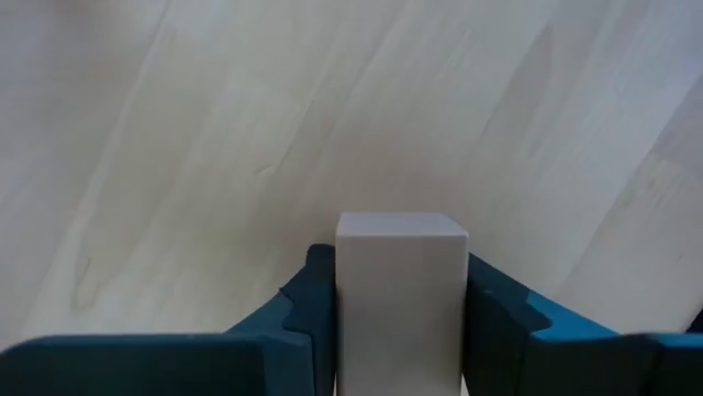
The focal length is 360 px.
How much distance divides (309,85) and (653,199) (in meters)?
0.100

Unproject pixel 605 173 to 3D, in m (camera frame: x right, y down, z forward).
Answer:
(0.069, -0.008, 0.097)

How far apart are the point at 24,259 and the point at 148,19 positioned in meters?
0.073

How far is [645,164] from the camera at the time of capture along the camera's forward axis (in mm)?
97

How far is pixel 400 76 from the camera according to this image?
0.090 m

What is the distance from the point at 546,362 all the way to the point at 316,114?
0.071 m

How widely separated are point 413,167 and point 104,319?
97mm

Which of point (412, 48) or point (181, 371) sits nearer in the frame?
point (181, 371)

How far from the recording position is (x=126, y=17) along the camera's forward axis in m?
0.085

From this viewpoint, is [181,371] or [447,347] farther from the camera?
[447,347]

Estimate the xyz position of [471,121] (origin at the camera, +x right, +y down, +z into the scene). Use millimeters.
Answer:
(31, -21, 93)

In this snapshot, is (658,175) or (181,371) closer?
(181,371)

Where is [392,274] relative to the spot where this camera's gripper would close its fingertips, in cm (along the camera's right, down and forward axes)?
(-0.2, -0.4, -3.4)

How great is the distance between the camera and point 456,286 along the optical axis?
78mm

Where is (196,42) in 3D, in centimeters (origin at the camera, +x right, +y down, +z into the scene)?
(-3.9, -3.9, 8.7)

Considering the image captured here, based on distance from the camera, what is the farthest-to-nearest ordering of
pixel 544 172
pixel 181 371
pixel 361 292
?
pixel 544 172
pixel 361 292
pixel 181 371

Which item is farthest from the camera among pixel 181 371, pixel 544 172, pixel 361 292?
pixel 544 172

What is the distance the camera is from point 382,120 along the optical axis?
0.302 ft

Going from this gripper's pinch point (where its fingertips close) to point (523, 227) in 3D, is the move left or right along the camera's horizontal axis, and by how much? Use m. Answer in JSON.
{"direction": "right", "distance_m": 0.037}

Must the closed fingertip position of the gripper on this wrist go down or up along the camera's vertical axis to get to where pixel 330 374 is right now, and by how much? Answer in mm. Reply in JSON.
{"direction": "down", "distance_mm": 19}

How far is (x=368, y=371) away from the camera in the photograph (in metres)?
0.079

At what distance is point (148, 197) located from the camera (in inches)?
3.70

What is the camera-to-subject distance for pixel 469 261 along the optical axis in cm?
9.0

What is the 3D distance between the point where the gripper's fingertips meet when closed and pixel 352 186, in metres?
0.029

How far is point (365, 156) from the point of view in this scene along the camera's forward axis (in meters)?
0.094

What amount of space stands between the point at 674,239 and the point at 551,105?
0.182 ft

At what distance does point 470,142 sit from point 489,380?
2.23 inches
